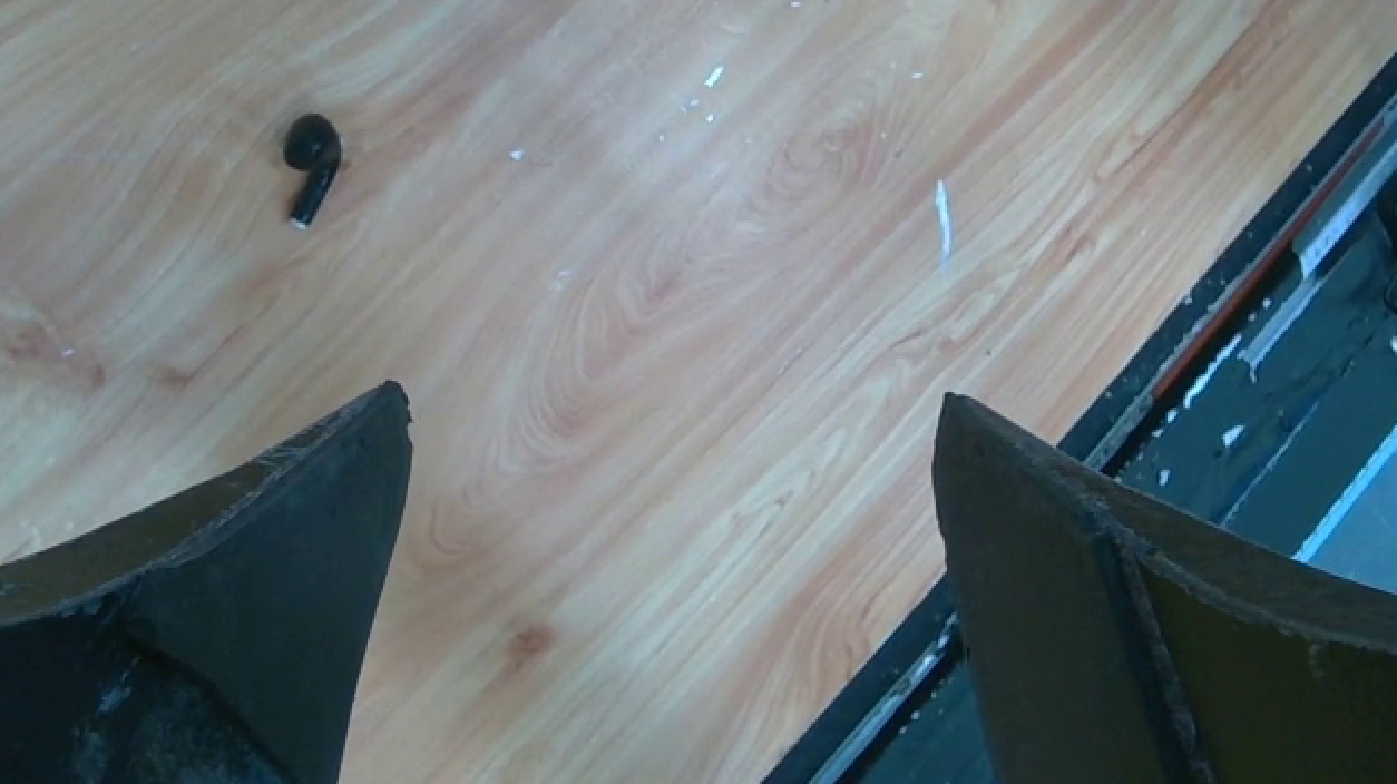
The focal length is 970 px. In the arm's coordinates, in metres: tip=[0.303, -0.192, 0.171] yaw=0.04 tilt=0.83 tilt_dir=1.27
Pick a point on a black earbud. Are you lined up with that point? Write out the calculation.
Black earbud: pixel (308, 161)
Going straight down, the gripper lands at: (494, 293)
Error right in the image ≈ -0.052 m
Error up in the image ≈ 0.039 m
Image right, in the arm's axes = (cos(yaw), sin(yaw)) = (cos(0.04), sin(0.04)) = (0.999, 0.040)
Image up, in the arm's axes = (-sin(yaw), cos(yaw)) = (-0.040, 0.999)
Move = error right * image right + error up * image up = -0.052 * (0.999, 0.040) + 0.039 * (-0.040, 0.999) = (-0.054, 0.037) m
New position = tip + move = (0.303, -0.192) + (-0.054, 0.037) = (0.249, -0.155) m
Length of the move = sqrt((-0.054)^2 + 0.037^2) = 0.065 m
Lined up (within 0.02 m)? 0.065 >= 0.02, so no
